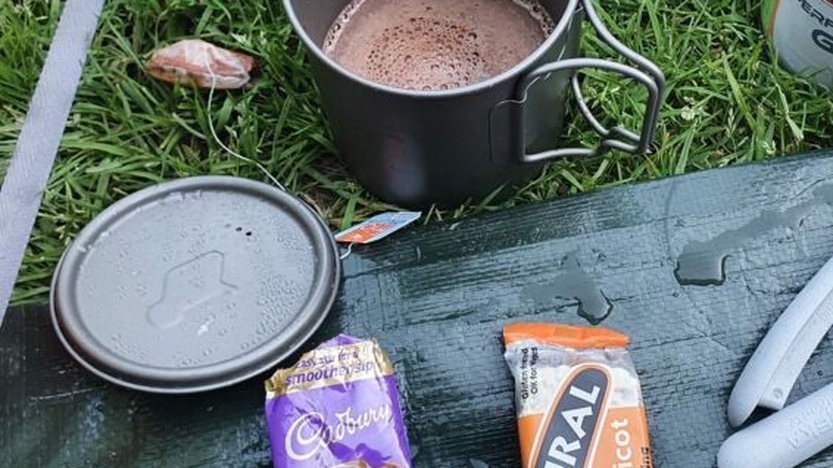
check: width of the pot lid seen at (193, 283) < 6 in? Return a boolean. True
